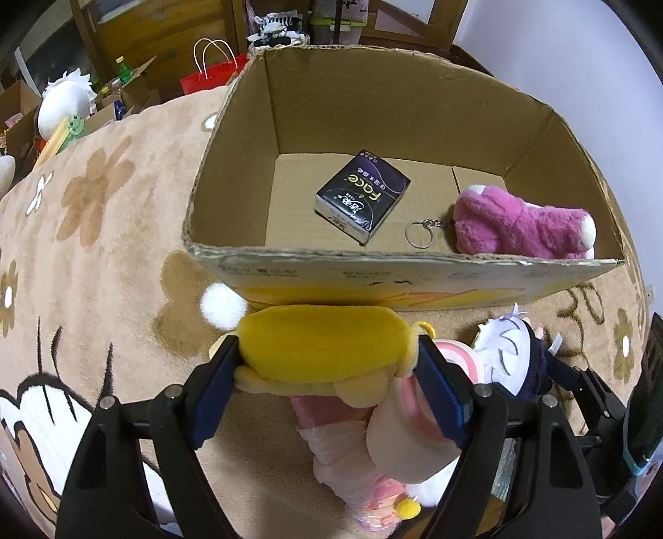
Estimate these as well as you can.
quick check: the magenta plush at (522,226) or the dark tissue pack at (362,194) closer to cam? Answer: That's the magenta plush.
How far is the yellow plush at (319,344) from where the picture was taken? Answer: Somewhere near 3.7 inches.
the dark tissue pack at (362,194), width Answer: About 1.8 inches, judging by the image.
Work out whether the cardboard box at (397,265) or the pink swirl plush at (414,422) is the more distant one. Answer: It would be the pink swirl plush.
